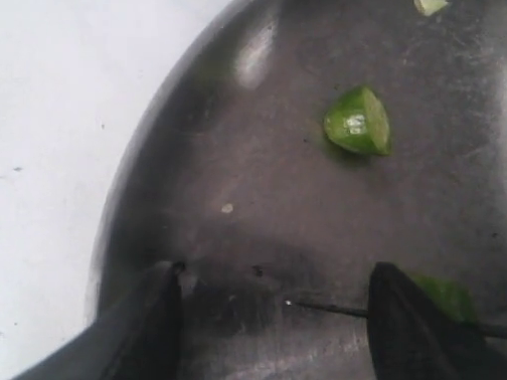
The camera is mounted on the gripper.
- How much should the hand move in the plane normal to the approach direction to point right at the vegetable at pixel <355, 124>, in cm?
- right 2.4 cm, up 3.1 cm
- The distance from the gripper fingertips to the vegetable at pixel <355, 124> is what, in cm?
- 5.9 cm
